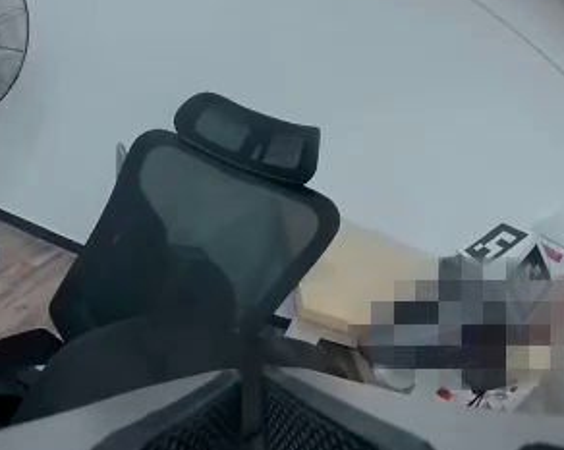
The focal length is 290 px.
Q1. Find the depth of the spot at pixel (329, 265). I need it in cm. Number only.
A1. 74.7

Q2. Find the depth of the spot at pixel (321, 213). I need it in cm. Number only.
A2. 61.7

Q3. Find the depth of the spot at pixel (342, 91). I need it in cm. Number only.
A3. 131.6

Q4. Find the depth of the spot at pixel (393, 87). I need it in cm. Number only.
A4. 132.1

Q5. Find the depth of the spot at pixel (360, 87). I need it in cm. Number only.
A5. 131.4

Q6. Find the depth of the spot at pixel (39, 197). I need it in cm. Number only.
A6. 136.9

